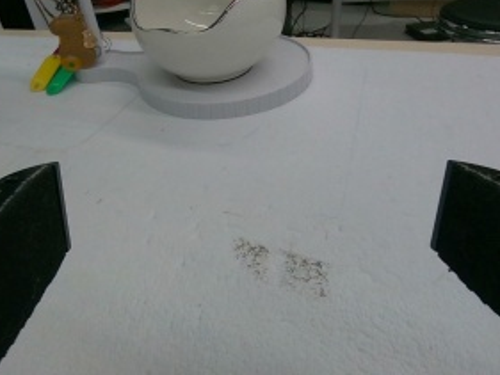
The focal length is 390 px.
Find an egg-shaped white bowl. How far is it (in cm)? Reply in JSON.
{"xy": [209, 4], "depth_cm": 37.9}
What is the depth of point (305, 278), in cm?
19.0
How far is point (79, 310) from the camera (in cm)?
19.0
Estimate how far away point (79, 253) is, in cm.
22.0
